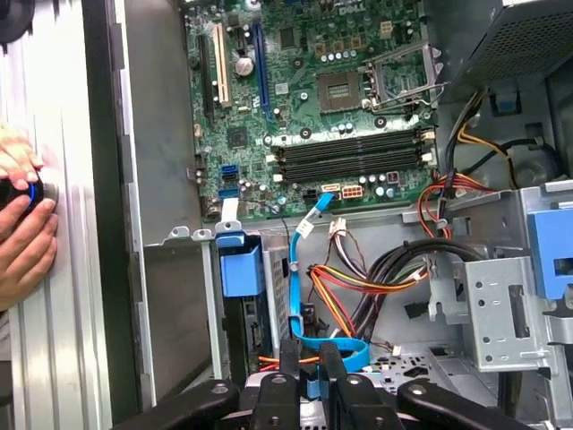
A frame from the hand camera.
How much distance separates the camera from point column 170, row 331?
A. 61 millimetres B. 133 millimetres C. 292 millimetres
C.
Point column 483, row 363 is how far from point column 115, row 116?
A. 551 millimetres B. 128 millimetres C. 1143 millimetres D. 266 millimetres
D.
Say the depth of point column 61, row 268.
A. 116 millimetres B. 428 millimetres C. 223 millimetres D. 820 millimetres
B.
